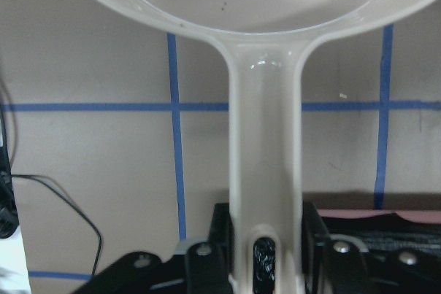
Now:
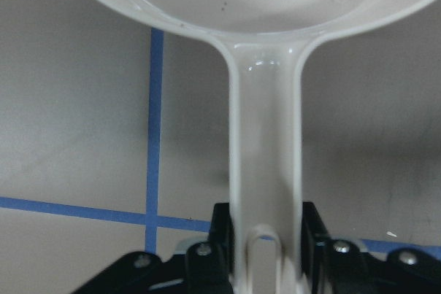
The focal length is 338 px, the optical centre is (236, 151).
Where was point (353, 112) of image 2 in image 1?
hidden
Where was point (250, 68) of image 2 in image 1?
moved
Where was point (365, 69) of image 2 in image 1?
hidden
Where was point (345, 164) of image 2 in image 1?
hidden
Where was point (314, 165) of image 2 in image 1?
hidden
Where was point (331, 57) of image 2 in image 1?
out of view
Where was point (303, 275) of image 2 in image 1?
moved
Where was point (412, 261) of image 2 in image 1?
on the gripper
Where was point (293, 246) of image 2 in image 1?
moved
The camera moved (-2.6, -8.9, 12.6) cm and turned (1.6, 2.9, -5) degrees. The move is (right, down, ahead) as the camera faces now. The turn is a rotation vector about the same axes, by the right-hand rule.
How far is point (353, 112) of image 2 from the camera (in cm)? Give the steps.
Match in image 1: hidden, so can't triangulate
Depth by eye ≈ 26.5 cm
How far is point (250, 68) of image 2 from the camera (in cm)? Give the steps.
Match in image 1: it moved, so can't triangulate
Depth by eye ≈ 15.4 cm
